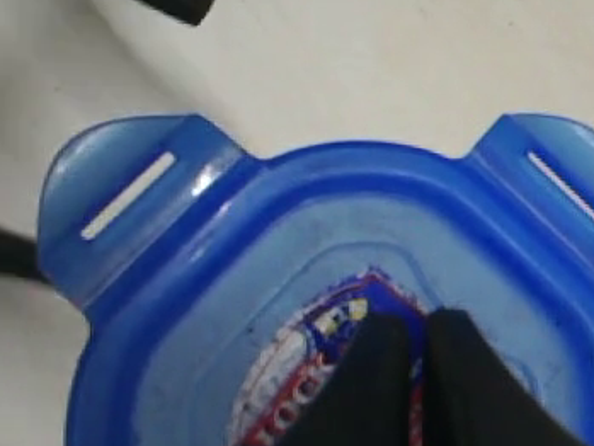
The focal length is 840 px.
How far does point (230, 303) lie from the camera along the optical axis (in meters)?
0.118

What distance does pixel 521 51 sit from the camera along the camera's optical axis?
310 mm

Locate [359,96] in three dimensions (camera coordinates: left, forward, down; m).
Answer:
(-0.023, 0.303, -0.046)

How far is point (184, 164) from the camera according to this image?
11.9 cm

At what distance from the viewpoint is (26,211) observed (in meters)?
0.290

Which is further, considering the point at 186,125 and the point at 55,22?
the point at 55,22

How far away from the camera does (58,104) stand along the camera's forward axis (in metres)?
0.294

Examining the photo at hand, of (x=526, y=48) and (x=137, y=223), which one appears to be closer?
(x=137, y=223)

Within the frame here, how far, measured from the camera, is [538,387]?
0.399 feet

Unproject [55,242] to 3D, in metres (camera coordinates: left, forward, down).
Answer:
(0.032, 0.118, 0.003)

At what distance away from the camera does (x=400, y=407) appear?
9.3 cm

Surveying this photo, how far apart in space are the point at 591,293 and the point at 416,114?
0.188m

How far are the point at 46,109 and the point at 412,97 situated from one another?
12.7 centimetres

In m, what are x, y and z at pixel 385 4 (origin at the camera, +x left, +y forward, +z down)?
(-0.033, 0.307, -0.081)

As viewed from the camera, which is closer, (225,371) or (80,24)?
(225,371)

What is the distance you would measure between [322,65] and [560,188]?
0.188 m

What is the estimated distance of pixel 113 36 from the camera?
0.298 metres

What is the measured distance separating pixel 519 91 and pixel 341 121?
0.070 m

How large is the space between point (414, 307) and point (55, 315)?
0.194m

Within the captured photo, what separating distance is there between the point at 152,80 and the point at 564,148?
19.7cm

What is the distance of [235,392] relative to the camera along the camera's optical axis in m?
0.116
